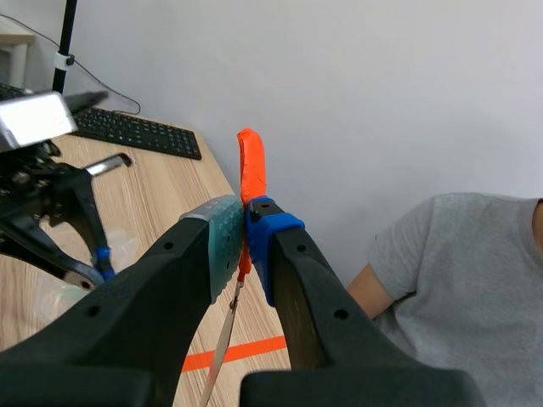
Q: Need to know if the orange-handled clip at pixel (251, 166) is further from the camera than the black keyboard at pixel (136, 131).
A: no
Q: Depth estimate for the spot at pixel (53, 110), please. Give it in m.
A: Approximately 0.187 meters.
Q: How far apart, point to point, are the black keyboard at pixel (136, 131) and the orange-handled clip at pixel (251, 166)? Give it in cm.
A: Looks like 72.8 centimeters.
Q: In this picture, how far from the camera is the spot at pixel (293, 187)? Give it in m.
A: Depth: 0.969 meters.
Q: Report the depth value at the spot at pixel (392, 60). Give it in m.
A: It's roughly 0.778 meters from the lens.
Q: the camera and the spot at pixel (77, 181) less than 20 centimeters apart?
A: no
